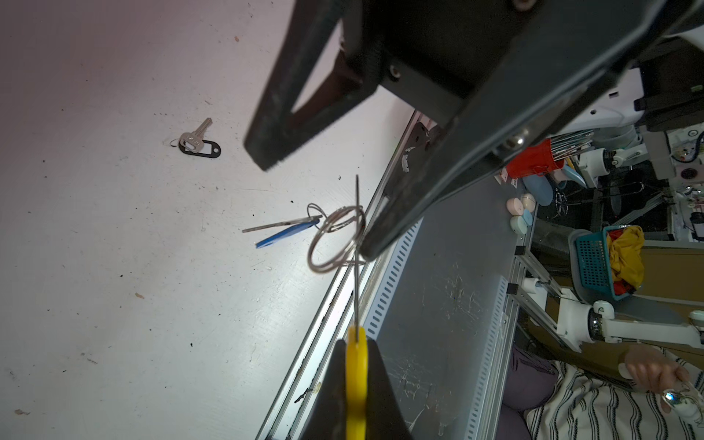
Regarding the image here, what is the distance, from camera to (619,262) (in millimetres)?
952

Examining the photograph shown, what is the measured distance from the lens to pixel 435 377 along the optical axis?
1.711ft

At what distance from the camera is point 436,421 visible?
20.08 inches

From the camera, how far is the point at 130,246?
0.947 ft

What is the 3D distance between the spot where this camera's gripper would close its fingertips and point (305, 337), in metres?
0.329

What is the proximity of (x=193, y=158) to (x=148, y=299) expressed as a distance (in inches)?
6.78

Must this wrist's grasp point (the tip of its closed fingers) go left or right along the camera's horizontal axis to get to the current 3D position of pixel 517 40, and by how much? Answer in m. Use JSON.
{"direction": "right", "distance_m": 0.039}

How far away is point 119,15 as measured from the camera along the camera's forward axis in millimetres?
303

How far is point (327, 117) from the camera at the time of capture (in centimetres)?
10.6

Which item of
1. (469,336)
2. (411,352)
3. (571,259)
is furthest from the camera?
(571,259)

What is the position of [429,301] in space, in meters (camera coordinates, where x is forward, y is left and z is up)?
(0.536, -0.165, -0.173)

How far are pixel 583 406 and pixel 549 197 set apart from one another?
574 millimetres

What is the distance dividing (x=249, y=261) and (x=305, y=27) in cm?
33.5

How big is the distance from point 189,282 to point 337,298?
0.713ft

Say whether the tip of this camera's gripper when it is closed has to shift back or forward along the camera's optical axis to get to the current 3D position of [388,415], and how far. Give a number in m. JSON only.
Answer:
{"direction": "back", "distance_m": 0.033}

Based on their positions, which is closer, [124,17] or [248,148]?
[248,148]

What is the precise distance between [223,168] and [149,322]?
7.82 inches

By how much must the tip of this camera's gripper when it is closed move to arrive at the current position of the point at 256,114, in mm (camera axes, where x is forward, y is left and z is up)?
(-19, 29, 80)

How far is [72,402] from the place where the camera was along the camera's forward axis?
0.253 metres

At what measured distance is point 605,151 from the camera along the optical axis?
3.382 ft

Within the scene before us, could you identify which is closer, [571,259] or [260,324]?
[260,324]

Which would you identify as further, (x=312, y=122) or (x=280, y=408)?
(x=280, y=408)

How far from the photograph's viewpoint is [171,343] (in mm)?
299

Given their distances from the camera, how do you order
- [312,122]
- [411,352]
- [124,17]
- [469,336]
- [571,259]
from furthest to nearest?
[571,259] > [469,336] > [411,352] > [124,17] > [312,122]

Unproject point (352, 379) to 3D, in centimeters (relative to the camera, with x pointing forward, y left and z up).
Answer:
(6.8, 0.1, -4.2)

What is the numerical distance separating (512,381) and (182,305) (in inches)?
33.76

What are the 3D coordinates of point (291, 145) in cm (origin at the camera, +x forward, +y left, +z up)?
(9.4, 2.4, 2.5)
